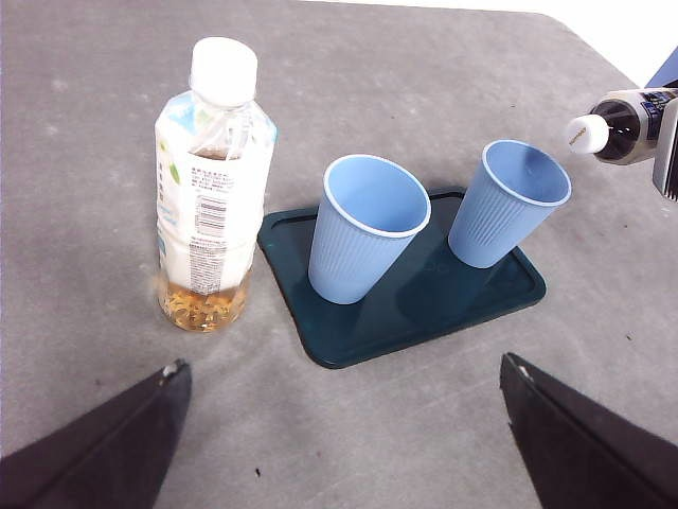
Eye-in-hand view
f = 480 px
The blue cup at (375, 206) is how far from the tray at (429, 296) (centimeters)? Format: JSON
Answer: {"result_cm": 10.4}
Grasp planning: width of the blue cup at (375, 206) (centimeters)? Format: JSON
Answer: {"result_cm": 7.4}
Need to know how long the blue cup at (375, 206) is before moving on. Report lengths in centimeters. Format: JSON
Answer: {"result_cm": 11.7}
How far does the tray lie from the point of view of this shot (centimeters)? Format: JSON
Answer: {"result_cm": 44.4}
